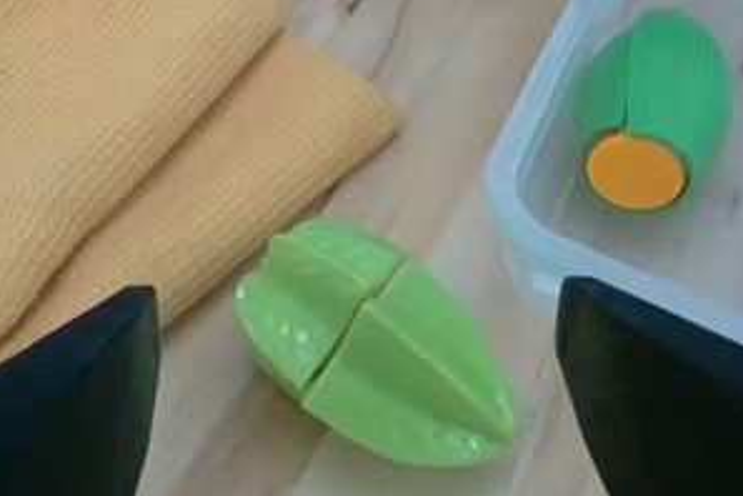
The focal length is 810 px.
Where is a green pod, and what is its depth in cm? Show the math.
Pixel: (368, 344)
Endpoints: (266, 254), (500, 455)
Span in the image = √((500 − 266)² + (455 − 254)²) = 308 px
Real span ≈ 7.7 cm
Depth = focal length × real span ÷ span in the image = 810 × 7.7 ÷ 308 = 20.2 cm
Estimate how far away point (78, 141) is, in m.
0.246
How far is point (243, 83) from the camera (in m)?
0.288
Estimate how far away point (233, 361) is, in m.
0.234
